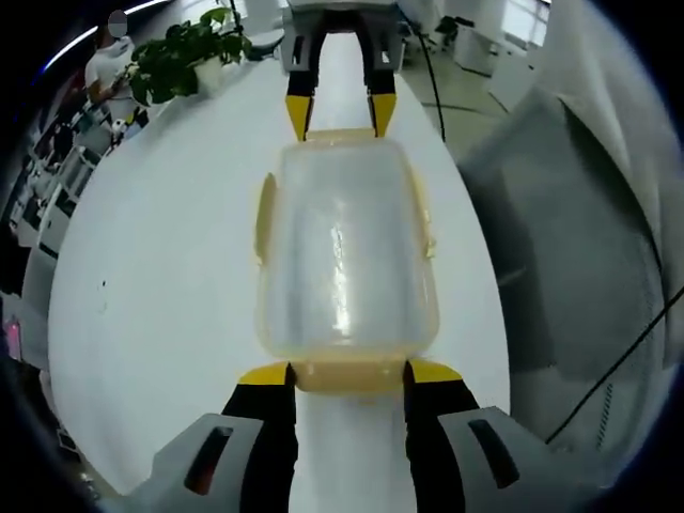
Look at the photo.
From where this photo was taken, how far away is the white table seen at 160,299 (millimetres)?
208 millimetres
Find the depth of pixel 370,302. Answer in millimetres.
185 millimetres
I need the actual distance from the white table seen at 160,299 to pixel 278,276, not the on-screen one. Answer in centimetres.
17.4 centimetres
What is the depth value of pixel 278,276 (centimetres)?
20.0 centimetres
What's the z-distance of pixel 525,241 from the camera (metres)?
0.205 metres
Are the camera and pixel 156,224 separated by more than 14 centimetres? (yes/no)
yes
